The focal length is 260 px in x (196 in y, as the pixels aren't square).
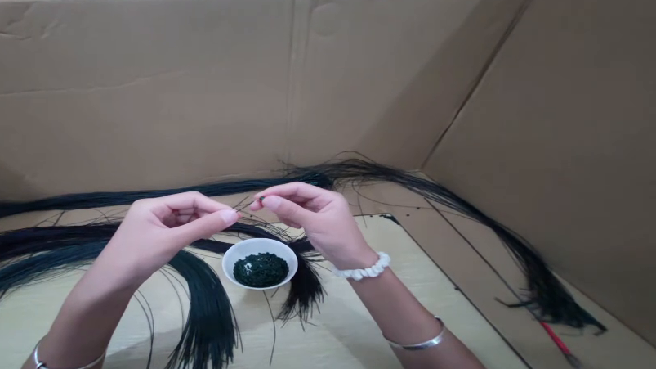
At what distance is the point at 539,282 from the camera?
1.593 feet

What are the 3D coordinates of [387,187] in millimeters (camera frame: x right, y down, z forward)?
(135, 13, 687)

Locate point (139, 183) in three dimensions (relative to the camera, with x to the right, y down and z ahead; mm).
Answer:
(-440, -9, 522)

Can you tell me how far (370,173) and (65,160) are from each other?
0.707 metres

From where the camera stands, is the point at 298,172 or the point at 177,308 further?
the point at 298,172

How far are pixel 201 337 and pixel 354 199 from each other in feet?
1.525

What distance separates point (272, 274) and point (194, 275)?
0.434ft

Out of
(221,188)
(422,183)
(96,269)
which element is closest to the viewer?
(96,269)

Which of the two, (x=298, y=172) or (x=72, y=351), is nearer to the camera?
(x=72, y=351)

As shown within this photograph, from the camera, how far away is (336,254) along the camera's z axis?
9.53 inches

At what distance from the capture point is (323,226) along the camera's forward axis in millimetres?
235

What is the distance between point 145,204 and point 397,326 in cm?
27.6

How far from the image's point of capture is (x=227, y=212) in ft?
0.625

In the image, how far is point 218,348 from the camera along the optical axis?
283 mm

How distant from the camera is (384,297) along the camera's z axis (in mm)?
255

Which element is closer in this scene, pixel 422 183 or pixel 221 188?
pixel 221 188

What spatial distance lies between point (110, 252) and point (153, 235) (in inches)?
1.43

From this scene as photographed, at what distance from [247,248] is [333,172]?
0.333m

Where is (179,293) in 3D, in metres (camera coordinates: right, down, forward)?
(-0.224, 0.225, 0.334)

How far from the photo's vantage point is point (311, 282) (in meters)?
0.402

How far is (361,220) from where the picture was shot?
0.575m

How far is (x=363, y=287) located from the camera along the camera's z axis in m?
0.262

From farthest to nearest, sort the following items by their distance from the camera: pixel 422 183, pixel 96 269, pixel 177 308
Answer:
pixel 422 183, pixel 177 308, pixel 96 269
